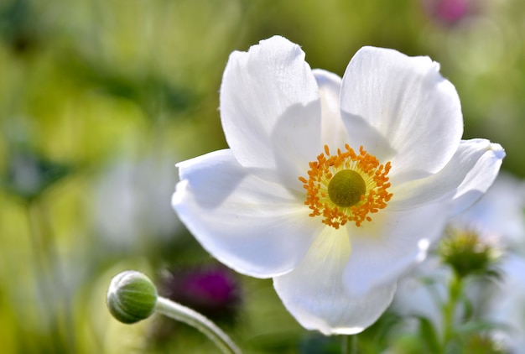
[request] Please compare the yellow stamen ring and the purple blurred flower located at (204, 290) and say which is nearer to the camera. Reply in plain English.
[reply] Between the yellow stamen ring and the purple blurred flower located at (204, 290), the one that comes first in depth is the yellow stamen ring.
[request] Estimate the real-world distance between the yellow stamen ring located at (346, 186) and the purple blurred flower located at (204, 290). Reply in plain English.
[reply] The yellow stamen ring located at (346, 186) and the purple blurred flower located at (204, 290) are 0.081 meters apart.
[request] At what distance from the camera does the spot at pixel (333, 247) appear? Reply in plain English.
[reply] In this image, the depth of the spot at pixel (333, 247) is roughly 0.275 meters.
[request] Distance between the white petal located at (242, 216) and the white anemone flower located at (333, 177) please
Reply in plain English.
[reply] Between the white petal located at (242, 216) and the white anemone flower located at (333, 177), the distance is 0.026 meters.
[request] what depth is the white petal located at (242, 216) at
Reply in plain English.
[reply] The z-distance from the camera to the white petal located at (242, 216) is 0.272 meters.
